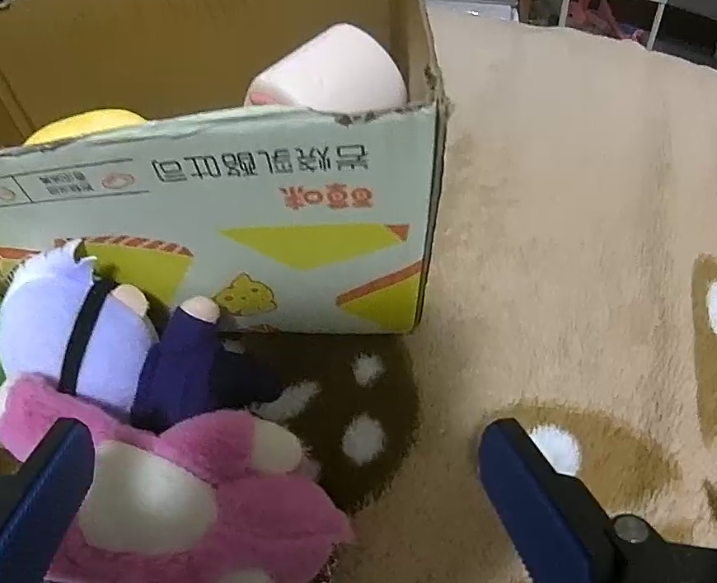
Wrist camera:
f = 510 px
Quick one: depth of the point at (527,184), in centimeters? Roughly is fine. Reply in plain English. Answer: The point at (527,184) sits 25 centimeters from the camera.
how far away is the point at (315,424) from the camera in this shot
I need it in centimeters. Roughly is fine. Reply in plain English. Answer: The camera is separated from the point at (315,424) by 19 centimeters.
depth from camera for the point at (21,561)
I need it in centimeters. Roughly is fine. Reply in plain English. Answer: The distance from the camera to the point at (21,561) is 6 centimeters.
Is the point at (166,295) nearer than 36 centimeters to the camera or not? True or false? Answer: true
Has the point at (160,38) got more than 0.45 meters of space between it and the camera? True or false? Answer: false
